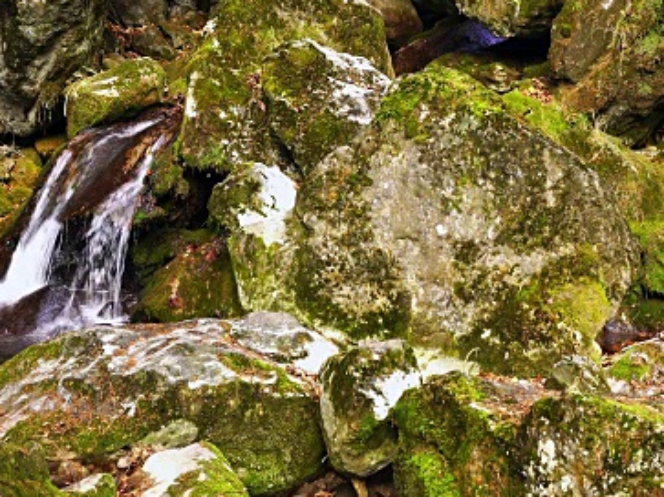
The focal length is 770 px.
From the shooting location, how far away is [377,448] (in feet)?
19.4

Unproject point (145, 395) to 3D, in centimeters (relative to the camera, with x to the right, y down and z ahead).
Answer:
(-150, 118, 630)

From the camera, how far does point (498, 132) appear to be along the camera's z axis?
308 inches

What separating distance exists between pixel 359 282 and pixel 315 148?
2.67 metres

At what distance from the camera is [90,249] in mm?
11325

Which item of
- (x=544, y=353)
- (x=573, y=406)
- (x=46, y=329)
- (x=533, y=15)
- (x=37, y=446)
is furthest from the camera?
(x=533, y=15)

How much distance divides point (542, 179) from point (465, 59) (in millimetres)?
9307

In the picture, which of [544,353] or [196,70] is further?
[196,70]

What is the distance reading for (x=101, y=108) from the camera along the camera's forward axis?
13742 millimetres

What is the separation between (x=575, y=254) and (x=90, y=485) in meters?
4.96

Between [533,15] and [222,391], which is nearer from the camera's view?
[222,391]

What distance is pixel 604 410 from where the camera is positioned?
14.5 feet

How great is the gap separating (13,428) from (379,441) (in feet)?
9.57

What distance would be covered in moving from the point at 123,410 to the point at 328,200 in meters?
3.10

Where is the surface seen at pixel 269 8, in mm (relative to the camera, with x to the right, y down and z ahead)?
(-939, -3644, 11541)

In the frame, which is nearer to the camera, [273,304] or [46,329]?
[273,304]

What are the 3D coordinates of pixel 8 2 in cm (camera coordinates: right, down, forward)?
(-581, -442, 1385)

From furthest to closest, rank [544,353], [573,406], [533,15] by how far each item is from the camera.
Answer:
[533,15] > [544,353] > [573,406]

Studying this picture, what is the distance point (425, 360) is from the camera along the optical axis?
759 centimetres

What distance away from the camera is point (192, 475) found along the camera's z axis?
529cm

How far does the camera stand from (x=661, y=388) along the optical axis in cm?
682

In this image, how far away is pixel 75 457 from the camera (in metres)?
5.96

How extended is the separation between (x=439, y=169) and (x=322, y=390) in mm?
2845
